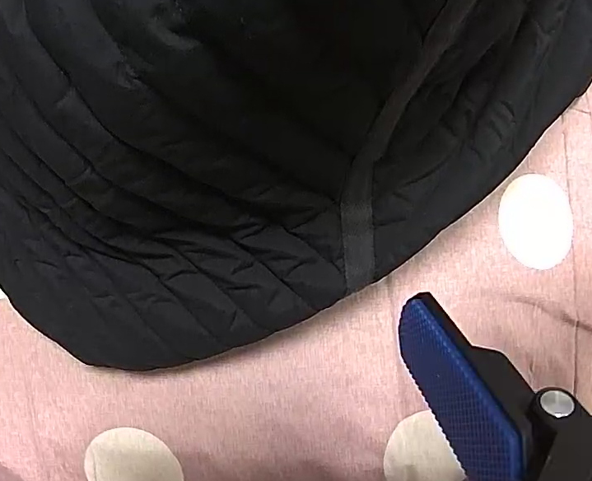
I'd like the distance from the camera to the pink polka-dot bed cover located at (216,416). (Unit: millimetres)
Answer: ~251 millimetres.
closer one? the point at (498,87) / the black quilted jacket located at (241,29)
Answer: The black quilted jacket located at (241,29).
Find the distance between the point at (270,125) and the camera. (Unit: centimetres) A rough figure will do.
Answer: ~14 centimetres.
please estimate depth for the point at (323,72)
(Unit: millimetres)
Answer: ~128 millimetres.
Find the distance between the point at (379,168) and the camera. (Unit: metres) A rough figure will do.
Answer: ~0.18 metres.
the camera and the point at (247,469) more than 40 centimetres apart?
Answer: No.
